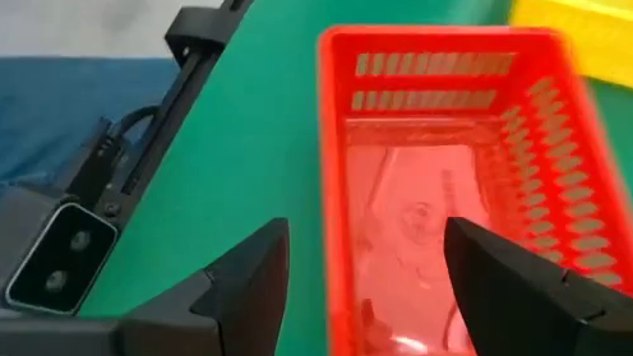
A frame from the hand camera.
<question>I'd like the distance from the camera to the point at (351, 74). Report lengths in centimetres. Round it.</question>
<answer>roughly 20 cm</answer>
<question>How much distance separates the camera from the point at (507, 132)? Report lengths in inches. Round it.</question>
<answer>roughly 8 in</answer>
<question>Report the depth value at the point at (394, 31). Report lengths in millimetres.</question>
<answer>roughly 180 mm</answer>
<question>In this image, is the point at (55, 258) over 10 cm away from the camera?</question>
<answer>yep</answer>
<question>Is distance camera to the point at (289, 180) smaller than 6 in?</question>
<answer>nope</answer>
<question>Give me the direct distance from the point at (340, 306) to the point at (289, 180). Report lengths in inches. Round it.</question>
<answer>roughly 4 in</answer>
